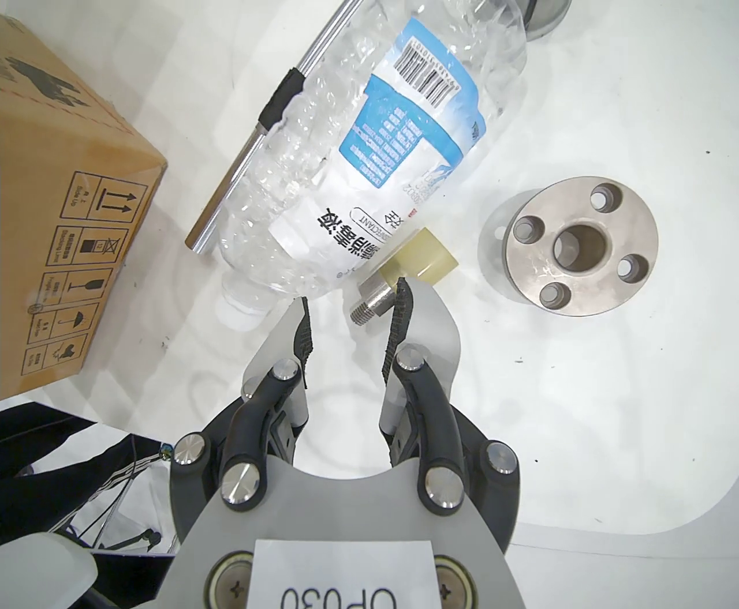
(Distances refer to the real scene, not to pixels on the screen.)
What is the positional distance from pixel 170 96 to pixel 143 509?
1.768m

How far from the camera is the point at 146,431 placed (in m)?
0.246

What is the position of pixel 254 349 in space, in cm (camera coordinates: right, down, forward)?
(-7.3, 3.7, 19.9)

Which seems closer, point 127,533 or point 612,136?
point 612,136

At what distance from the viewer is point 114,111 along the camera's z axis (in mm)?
202

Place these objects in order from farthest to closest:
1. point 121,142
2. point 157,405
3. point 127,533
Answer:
point 127,533 → point 157,405 → point 121,142

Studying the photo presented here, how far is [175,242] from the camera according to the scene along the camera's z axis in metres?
0.207

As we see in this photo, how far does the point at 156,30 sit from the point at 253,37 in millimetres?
90

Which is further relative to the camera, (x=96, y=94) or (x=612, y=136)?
(x=96, y=94)

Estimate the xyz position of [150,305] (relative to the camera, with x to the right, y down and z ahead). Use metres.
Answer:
(-0.168, 0.006, 0.223)

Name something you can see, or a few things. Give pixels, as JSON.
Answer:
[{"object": "bottle", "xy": [375, 150]}, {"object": "capped stud", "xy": [404, 262]}]

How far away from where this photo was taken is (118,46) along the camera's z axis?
19.5 cm

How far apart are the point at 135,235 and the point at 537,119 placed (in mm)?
285

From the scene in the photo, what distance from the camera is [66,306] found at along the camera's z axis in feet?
0.669

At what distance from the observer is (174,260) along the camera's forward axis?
0.209 metres

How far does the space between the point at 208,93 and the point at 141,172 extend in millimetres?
71

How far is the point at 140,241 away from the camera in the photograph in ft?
0.713

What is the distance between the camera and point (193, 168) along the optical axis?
0.631 feet
